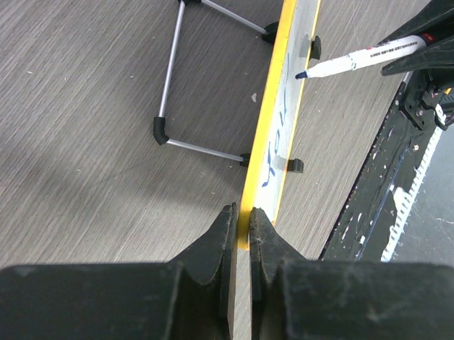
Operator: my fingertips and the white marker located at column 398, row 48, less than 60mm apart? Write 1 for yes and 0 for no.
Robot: 0
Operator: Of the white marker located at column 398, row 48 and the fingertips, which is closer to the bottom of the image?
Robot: the fingertips
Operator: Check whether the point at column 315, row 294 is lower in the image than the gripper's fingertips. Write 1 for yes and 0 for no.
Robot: 1
